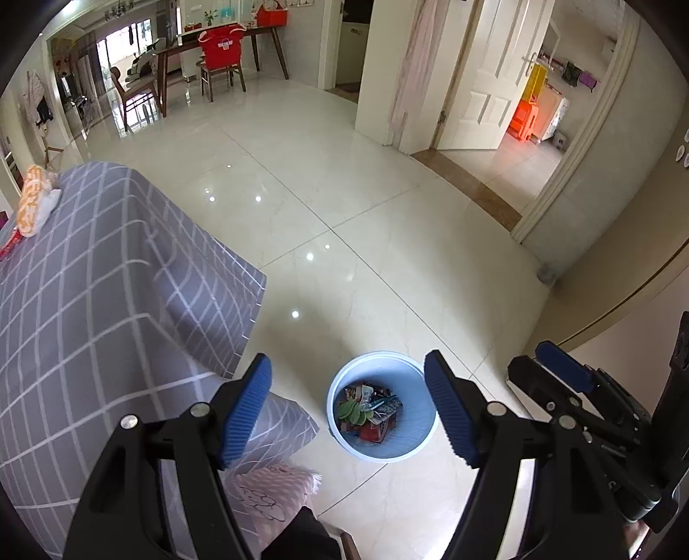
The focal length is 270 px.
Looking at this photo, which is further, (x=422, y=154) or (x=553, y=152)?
(x=553, y=152)

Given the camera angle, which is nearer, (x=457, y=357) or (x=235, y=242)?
(x=457, y=357)

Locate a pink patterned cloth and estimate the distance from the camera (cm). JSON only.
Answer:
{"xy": [271, 491], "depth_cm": 26.8}

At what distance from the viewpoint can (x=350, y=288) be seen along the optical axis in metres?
0.925

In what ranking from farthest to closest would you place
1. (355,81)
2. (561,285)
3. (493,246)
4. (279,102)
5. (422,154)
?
(355,81) > (279,102) > (422,154) > (493,246) > (561,285)

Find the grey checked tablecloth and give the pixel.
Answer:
(86, 302)

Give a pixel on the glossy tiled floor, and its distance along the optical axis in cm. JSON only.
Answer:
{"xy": [345, 216], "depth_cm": 110.3}

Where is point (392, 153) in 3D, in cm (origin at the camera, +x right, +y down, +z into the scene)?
(26.9, -82.4, 144.1)

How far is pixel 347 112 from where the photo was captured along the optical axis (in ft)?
5.654

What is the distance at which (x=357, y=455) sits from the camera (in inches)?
17.36

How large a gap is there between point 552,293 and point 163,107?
327.3 centimetres

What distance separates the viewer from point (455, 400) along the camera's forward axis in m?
0.081

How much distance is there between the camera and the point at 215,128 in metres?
1.476

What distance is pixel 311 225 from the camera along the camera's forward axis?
1.053 meters

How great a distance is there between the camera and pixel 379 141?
4.825 ft

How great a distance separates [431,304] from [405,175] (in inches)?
31.08

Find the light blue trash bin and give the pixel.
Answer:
[380,448]

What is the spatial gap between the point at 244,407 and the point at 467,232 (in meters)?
1.268

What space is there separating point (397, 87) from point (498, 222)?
36.56 inches

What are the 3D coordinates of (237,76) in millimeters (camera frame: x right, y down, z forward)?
(-1307, -2504, 2163)

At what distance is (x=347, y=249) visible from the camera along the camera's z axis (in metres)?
1.011
